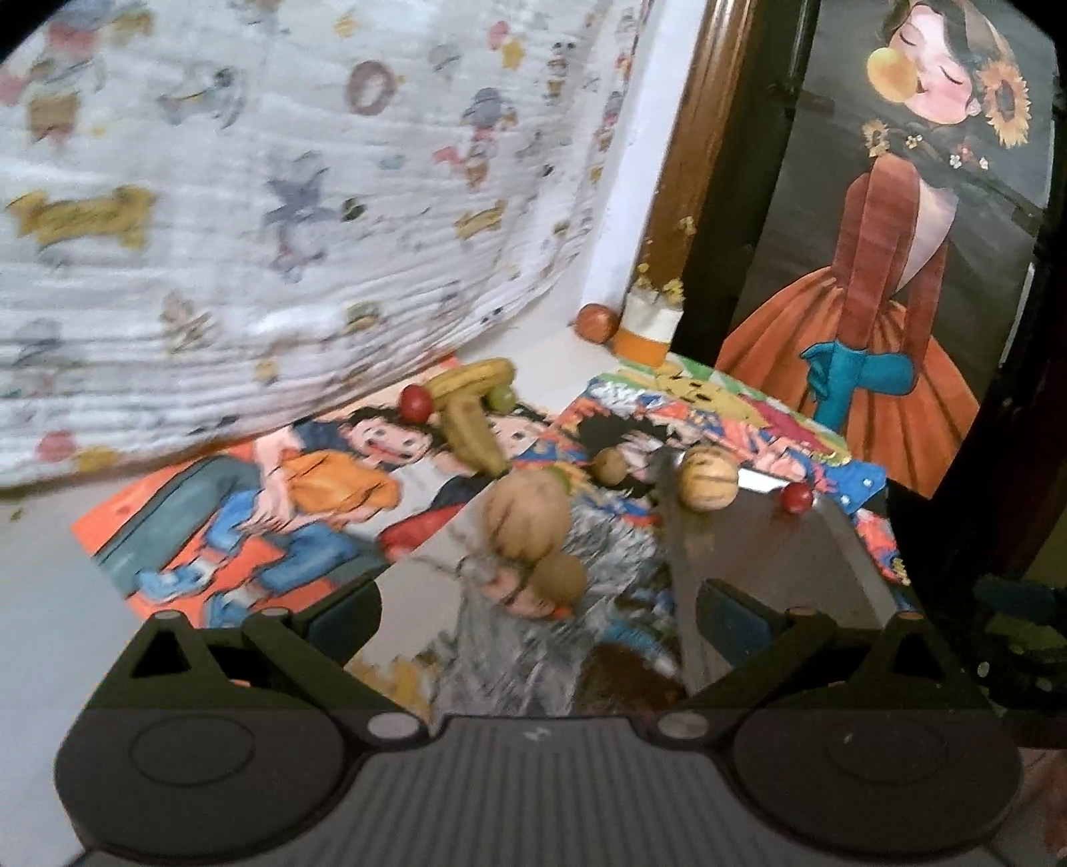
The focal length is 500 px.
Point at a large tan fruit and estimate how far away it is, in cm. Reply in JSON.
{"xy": [527, 514], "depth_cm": 25.6}
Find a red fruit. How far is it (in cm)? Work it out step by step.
Position in the image: (415, 402)
Endpoints: (411, 384), (418, 424)
Apparent span = sqrt((418 - 411)^2 + (424 - 384)^2) = 41 px
Real span: about 3.3 cm
Distance from the camera = focal length * real span / apparent span = 500 * 3.3 / 41 = 40.2 cm
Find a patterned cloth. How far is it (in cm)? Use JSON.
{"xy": [267, 201], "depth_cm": 20.0}
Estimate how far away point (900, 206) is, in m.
0.671
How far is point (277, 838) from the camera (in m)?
0.035
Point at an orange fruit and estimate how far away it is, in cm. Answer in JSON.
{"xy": [595, 322], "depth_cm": 72.4}
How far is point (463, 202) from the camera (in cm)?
34.1
